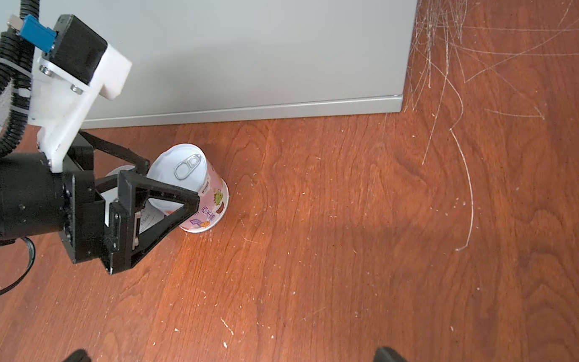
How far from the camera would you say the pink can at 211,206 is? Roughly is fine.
about 29 centimetres
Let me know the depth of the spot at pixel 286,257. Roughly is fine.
about 28 centimetres
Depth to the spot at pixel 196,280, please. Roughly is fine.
about 29 centimetres
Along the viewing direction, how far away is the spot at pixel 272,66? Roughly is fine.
about 31 centimetres
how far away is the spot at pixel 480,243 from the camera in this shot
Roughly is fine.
about 26 centimetres
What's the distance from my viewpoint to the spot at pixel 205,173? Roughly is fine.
about 28 centimetres
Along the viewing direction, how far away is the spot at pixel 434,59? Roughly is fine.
about 36 centimetres
